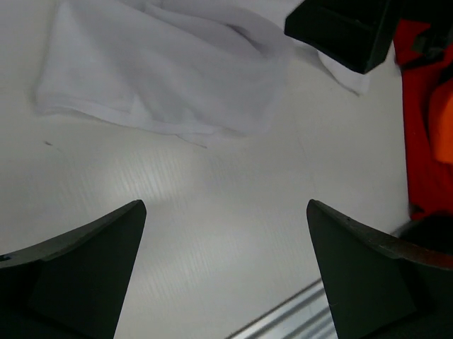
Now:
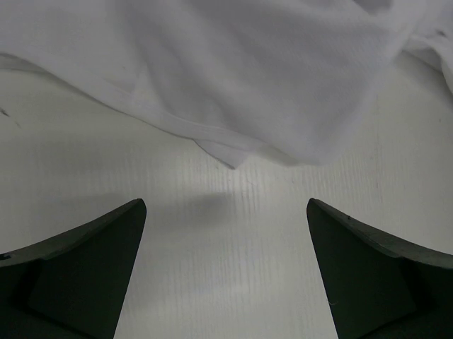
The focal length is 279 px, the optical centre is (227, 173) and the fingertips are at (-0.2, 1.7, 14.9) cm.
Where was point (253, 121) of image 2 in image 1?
[212, 114]
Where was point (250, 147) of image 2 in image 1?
[214, 131]
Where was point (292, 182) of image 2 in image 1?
[244, 150]
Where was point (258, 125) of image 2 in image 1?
[216, 116]
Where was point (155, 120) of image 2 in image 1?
[148, 127]
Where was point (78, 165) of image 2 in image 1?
[103, 170]
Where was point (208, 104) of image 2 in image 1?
[183, 110]
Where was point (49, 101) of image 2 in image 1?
[75, 129]
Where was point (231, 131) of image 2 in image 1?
[199, 124]
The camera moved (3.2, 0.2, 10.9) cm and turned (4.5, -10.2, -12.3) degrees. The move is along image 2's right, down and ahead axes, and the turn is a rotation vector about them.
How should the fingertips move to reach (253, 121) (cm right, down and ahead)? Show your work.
In image 1: (212, 114)
Lens distortion: small
Without the rotation = (212, 114) rotated by (-4.5, 10.2, 12.3) degrees = (272, 139)
Parallax in x = 272 − 253 = 19 px
Pixels from centre = 272 − 227 = 45 px
Depth = (focal length × move right − pixels from centre × move ahead) / parallax = (279 × 3.2 − 45 × 10.9) / 19 = (892.8 − 490.5) / 19 = 402.3 / 19 = 21.2 cm
Right of the camera = (x − centre x) × depth / focal length = (253 − 227) × 21.2 / 279 = 2.0 cm
Down from the camera = (y − centre y) × depth / focal length = (121 − 173) × 21.2 / 279 = -4.0 cm
Offset = (right, down, depth) − fingertips = (2.0, -4.0, 21.2) − (-0.2, 1.7, 14.9) = (2.2, -5.7, 6.3) cm
Between the fingers? no
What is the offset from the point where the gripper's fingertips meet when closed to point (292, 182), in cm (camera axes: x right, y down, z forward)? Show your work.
In image 1: (244, 150)
Lens distortion: small
Without the rotation = (244, 150) rotated by (-4.5, 10.2, 12.3) degrees = (297, 181)
Parallax in x = 297 − 292 = 5 px, too small to triangulate
Depth by eye ≈ 23.6 cm
Right of the camera = (x − centre x) × depth / focal length = (292 − 227) × 23.6 / 279 = 5.5 cm
Down from the camera = (y − centre y) × depth / focal length = (182 − 173) × 23.6 / 279 = 0.8 cm
Offset = (right, down, depth) − fingertips = (5.5, 0.8, 23.6) − (-0.2, 1.7, 14.9) = (5.7, -0.9, 8.7) cm
Between the fingers? no
